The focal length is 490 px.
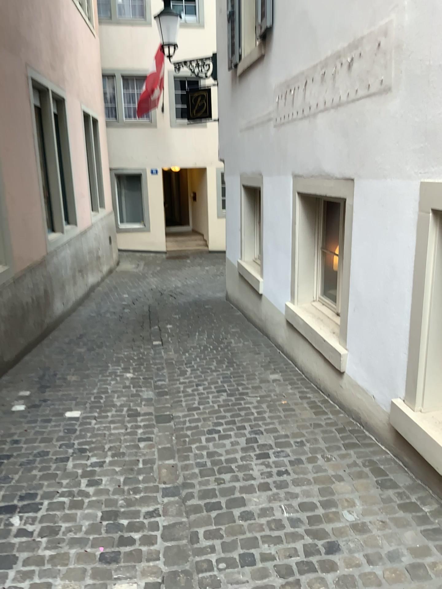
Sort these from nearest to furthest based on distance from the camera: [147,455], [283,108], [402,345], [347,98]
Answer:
[402,345], [147,455], [347,98], [283,108]

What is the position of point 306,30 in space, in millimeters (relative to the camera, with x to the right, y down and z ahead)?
(663, -1987, 3773)

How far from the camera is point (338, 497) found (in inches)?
93.9

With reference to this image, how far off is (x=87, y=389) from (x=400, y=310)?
2598mm

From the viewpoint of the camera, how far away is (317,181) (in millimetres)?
4133

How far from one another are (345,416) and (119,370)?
6.97 feet

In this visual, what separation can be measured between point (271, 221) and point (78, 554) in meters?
3.43

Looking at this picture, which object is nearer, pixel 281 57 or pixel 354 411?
pixel 354 411

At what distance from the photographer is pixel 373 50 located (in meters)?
2.71

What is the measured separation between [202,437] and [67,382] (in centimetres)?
162

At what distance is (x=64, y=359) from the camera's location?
15.7 ft

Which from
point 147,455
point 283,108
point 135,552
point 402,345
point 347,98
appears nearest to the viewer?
point 135,552

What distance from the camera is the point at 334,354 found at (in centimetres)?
358

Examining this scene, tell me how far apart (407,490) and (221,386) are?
72.2 inches

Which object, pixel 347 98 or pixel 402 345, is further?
pixel 347 98

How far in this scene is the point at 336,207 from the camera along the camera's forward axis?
4426mm

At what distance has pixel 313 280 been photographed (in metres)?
4.49

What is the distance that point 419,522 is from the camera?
85.6 inches

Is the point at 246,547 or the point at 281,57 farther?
the point at 281,57

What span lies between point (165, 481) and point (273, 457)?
62cm

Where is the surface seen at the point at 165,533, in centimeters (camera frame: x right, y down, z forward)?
(-24, 111, 221)

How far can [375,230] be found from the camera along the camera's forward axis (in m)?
2.87

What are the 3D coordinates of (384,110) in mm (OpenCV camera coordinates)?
(884, -956, 2637)
